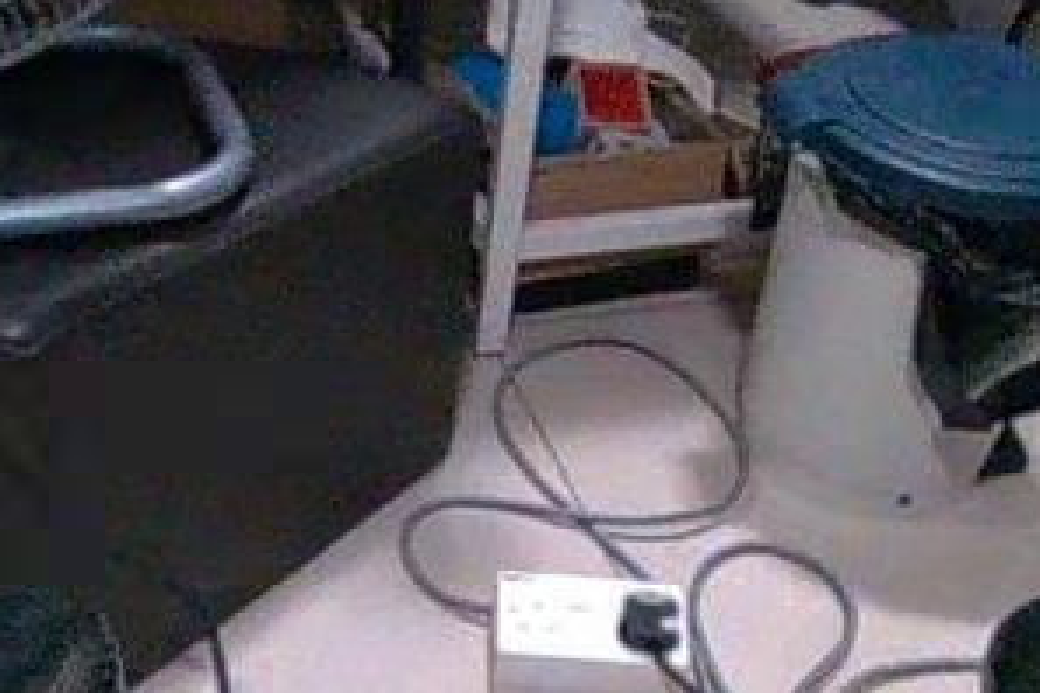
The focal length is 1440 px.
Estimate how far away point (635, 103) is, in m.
1.28
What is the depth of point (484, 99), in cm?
125.3
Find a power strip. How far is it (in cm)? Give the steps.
Pixel: (555, 631)
Edge pixels: (490, 634), (689, 649)
Size in the image = √((689 - 490)² + (649 - 634)²) = 200 px
True size ≈ 13.8 cm
Depth = focal length · true size / size in the image = 1440 · 13.8 / 200 = 99.4 cm
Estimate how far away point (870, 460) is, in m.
1.13
